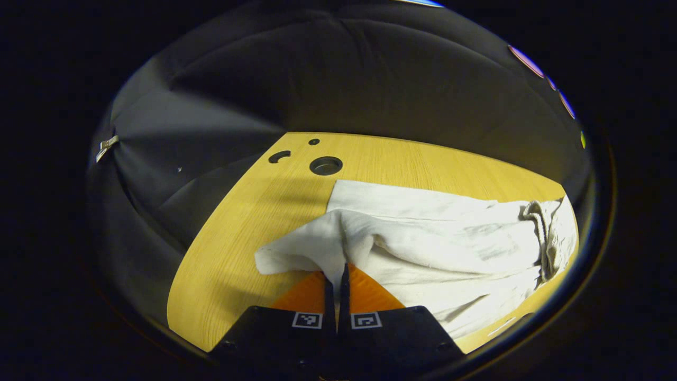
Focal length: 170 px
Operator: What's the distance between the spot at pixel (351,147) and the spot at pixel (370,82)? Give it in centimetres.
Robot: Approx. 14.1 cm.
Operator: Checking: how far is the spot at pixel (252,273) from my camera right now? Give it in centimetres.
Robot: Approx. 13.1 cm.
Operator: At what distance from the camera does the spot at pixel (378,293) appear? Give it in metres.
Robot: Approx. 0.088 m.
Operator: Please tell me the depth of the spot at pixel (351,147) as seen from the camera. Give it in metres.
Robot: Approx. 0.305 m.
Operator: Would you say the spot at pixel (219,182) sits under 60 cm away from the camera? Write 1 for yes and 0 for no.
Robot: 1
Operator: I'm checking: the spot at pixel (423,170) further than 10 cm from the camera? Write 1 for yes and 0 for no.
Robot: 1
